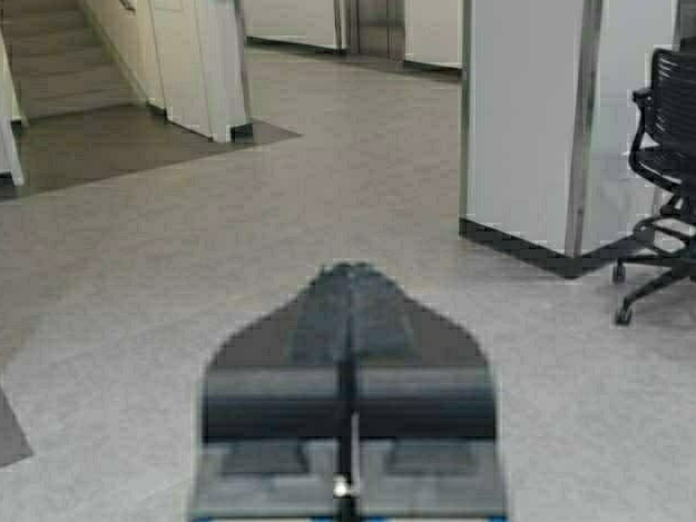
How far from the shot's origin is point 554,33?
2.52 m

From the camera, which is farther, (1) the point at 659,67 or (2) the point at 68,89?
(2) the point at 68,89

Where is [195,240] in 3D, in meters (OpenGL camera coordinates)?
(-0.691, 0.091, -3.292)

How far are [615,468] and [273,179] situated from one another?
8.865 feet

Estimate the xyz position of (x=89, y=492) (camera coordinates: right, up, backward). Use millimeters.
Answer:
(-641, -577, -1829)

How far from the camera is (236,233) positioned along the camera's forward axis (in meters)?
3.34

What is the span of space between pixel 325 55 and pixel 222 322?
6.06 metres

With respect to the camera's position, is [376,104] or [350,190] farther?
[376,104]

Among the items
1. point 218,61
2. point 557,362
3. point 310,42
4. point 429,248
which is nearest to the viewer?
point 557,362

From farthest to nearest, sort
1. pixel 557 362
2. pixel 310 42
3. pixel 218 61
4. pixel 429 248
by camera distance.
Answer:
pixel 310 42 → pixel 218 61 → pixel 429 248 → pixel 557 362

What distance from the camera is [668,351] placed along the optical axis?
2.25 meters

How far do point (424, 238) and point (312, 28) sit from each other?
5681 millimetres

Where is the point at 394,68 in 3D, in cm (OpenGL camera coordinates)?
(46.7, 194.1, -717.3)

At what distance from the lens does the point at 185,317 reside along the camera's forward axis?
8.646ft

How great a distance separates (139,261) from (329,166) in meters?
1.46

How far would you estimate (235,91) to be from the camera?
15.759ft

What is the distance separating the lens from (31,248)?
3308mm

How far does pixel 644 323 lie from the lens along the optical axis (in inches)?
95.02

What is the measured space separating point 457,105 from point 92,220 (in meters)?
3.04

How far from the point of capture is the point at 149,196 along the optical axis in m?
3.90

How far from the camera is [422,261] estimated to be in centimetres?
295.7

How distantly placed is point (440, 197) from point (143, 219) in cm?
148.2

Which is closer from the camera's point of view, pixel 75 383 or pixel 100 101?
pixel 75 383
